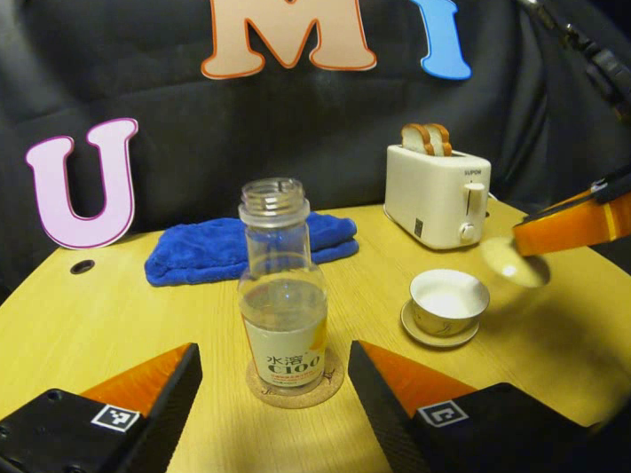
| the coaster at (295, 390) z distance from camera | 19 cm |
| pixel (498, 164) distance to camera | 65 cm |
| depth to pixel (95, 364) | 20 cm |
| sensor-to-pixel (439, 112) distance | 55 cm |
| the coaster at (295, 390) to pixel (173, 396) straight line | 13 cm |
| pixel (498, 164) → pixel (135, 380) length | 87 cm |
